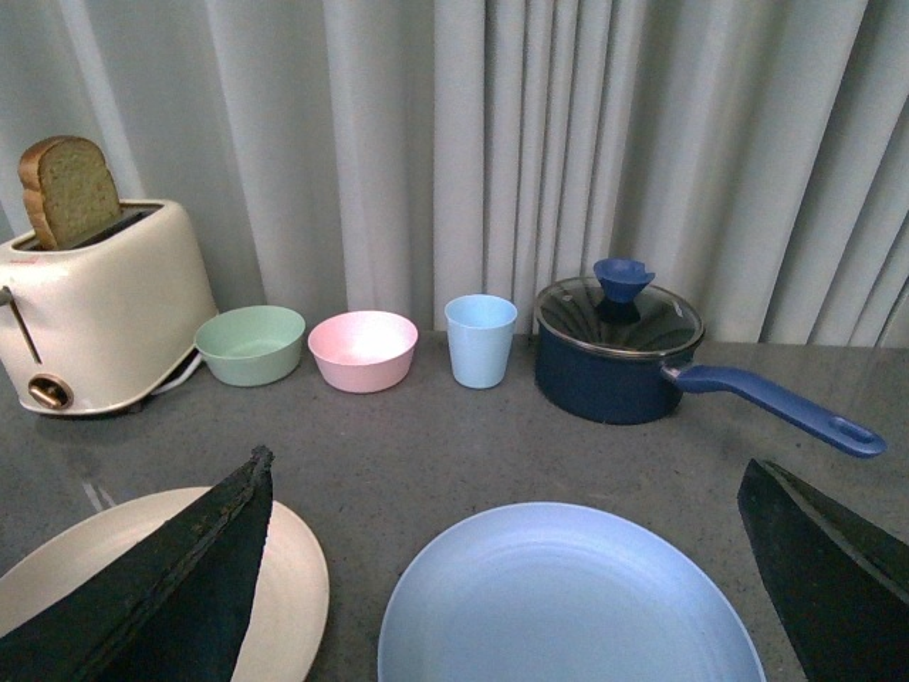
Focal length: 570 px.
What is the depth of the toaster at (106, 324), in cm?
52.6
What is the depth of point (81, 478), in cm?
48.4
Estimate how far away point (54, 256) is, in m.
0.48
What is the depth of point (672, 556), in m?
0.39
